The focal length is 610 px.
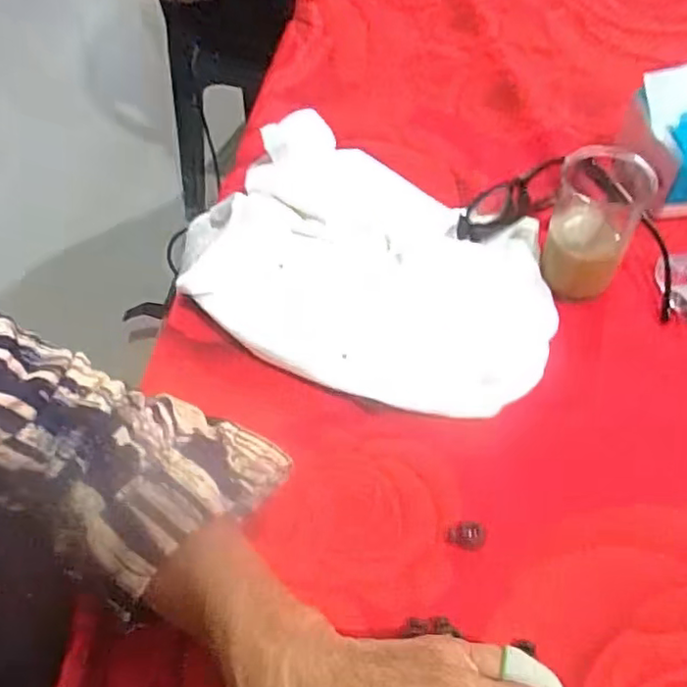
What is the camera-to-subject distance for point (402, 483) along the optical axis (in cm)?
33.1

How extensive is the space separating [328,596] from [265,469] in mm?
73

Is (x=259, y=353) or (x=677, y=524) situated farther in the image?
(x=259, y=353)

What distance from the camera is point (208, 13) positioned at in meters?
0.939

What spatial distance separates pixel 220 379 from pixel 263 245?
0.299 feet

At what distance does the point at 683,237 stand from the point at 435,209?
192 mm

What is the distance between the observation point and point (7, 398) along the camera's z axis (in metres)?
0.269

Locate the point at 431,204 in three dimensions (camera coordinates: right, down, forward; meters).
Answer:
(0.063, -0.092, 0.448)

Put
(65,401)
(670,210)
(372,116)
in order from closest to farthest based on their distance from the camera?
(65,401) < (670,210) < (372,116)

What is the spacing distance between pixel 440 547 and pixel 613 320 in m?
0.194

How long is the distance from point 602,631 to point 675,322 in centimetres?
21.1

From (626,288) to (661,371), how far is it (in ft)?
0.220

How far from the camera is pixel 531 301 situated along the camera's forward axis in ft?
1.277

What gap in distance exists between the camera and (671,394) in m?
0.356

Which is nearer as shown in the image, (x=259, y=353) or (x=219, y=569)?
(x=219, y=569)

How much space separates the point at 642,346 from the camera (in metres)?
0.380

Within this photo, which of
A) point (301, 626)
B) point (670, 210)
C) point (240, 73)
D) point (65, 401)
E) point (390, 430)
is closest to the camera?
point (301, 626)

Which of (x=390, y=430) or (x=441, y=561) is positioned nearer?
(x=441, y=561)

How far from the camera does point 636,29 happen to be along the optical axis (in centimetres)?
62.0

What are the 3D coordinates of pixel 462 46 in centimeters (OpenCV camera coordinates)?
(11.1, -26.2, 60.8)

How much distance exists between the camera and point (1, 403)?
10.50 inches

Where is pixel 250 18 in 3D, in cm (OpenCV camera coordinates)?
(-11.9, -42.1, 92.3)

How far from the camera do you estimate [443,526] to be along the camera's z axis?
31.2cm
